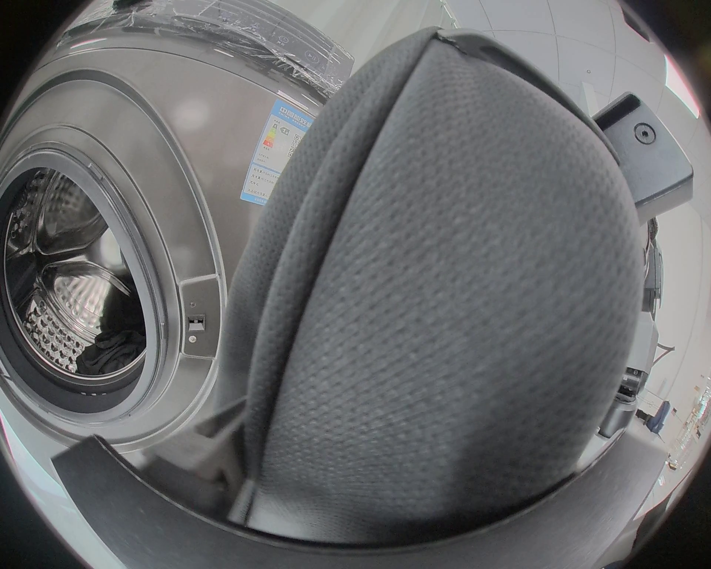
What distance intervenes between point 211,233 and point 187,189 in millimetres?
46

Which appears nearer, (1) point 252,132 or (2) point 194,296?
(1) point 252,132

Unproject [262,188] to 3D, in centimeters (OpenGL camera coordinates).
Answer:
(-9.1, 9.4, -16.7)

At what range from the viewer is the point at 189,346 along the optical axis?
171mm

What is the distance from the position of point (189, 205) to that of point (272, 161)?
0.089 m

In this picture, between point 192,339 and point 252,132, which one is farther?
point 192,339

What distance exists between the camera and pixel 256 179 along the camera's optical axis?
159mm

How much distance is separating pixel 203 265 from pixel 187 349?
0.339 ft

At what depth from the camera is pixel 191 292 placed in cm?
15.9

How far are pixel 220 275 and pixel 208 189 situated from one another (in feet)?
0.276

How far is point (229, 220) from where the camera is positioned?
15.8 centimetres

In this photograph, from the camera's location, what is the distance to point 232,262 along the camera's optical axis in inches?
6.89

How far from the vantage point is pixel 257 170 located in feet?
0.513

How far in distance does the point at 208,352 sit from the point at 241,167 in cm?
20.6

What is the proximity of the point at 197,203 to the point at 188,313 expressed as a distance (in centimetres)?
11.2

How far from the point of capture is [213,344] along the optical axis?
189 mm

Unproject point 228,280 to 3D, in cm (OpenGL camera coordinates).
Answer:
(-13.2, 0.3, -17.9)

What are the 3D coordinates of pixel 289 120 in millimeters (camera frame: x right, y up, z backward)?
(-67, 166, -152)

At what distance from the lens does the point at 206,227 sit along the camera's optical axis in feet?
0.483

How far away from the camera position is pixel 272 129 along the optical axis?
0.147 meters
